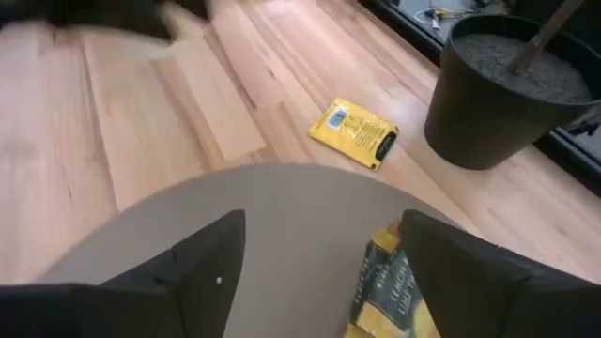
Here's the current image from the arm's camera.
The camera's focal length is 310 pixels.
[request] How far is the plant pot at (x=486, y=120) beyond where the jaws currently end, along the gripper axis?
[reply] 5.4in.
[request] Compute the lateral displacement of the yellow packet at (x=360, y=134) from the center of the fingertips.
[reply] Right by 1.9in.
[request] i need the depth for the yellow packet at (x=360, y=134)
[reply] 11.7in.
[request] lateral/vertical alignment correction for the plant pot at (x=486, y=120)
[reply] Right by 5.3in / up by 0.4in.
